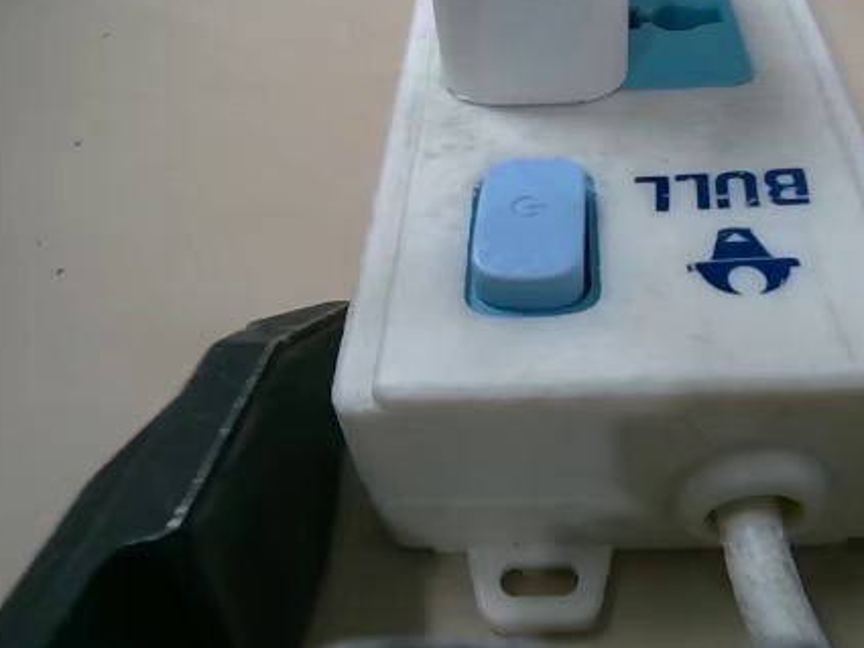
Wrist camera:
**Question:** To spot the white charger near the end of an edge-to-edge sweep of the photo, should the sweep begin at the right or left edge?
**Answer:** left

**Question:** If a printed copy of the photo were rotated by 180 degrees once, where would the white charger be, left or right?
**Answer:** left

